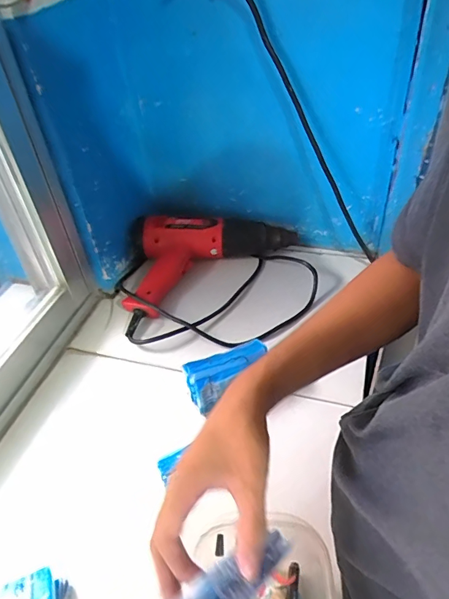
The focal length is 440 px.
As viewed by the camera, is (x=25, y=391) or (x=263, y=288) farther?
(x=263, y=288)

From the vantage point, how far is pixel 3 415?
53.1 cm

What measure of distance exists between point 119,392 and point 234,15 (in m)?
0.514

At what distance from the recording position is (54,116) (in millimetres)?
508

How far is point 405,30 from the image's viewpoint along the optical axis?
19.89 inches

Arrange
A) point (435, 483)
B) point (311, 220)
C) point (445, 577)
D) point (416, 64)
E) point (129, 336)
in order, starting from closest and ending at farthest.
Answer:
point (445, 577) → point (435, 483) → point (416, 64) → point (129, 336) → point (311, 220)

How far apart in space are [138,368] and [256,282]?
231mm

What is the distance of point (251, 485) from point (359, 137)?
0.500 m

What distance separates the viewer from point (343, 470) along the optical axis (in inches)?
14.29

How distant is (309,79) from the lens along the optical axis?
564 mm

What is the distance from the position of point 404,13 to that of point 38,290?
2.110 ft

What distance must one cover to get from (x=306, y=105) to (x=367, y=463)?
466mm

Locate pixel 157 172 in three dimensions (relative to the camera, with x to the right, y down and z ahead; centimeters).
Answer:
(-11.1, -21.1, 72.3)

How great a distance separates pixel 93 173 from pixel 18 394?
12.34 inches

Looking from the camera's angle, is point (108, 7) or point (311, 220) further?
point (311, 220)

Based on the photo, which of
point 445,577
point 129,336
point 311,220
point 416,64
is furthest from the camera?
point 311,220

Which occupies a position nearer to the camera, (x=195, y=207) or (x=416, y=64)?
(x=416, y=64)

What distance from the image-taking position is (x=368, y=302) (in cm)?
39.2

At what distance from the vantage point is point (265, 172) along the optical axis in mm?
698

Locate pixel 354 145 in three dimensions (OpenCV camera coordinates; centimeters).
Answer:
(18.5, -21.8, 61.7)

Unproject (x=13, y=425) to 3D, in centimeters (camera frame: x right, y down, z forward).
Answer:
(-26.0, 15.5, 53.6)

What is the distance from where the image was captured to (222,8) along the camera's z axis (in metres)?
0.548

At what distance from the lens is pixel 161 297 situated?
2.178 feet
